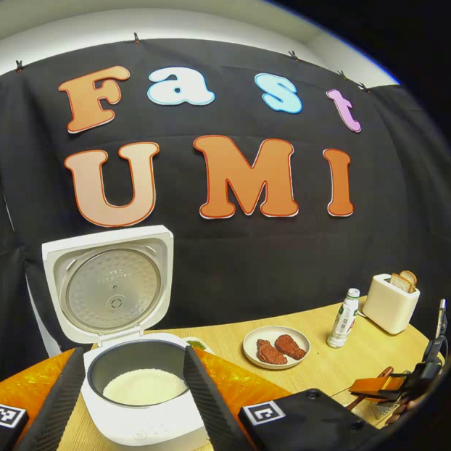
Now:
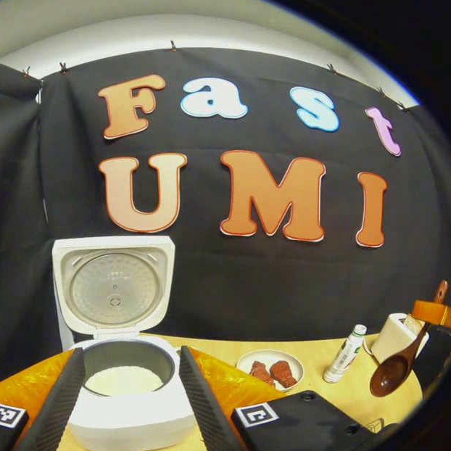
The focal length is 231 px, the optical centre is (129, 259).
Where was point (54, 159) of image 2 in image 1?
[13, 159]
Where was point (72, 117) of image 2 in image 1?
[31, 114]
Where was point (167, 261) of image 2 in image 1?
[167, 251]
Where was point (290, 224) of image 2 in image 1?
[266, 202]
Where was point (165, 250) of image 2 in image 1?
[164, 240]
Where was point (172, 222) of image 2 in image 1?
[150, 213]
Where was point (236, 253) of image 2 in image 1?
[218, 236]
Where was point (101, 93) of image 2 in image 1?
[61, 87]
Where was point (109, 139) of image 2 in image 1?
[73, 133]
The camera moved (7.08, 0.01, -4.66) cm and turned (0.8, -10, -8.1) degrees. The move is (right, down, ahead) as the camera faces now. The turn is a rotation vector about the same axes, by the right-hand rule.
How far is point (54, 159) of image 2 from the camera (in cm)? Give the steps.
Same point in image 1: (13, 159)
Lens distortion: too large to triangulate
Depth by eye: about 92.1 cm
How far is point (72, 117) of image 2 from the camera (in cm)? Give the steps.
Same point in image 1: (31, 114)
Lens distortion: too large to triangulate
Depth by eye: about 85.0 cm
